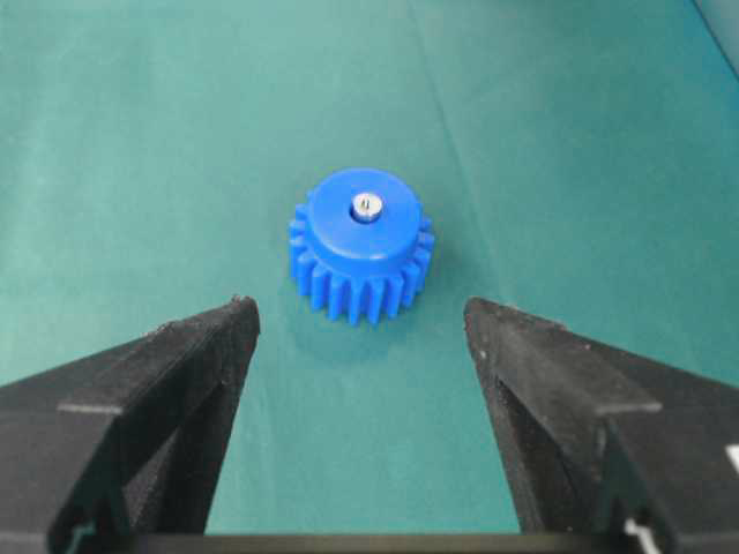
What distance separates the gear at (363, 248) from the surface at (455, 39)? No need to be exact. roughly 8 inches
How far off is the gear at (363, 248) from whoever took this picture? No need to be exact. roughly 12 inches
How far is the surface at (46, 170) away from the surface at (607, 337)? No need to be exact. roughly 11 inches
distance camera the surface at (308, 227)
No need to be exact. roughly 12 inches
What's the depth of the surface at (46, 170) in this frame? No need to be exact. roughly 15 inches
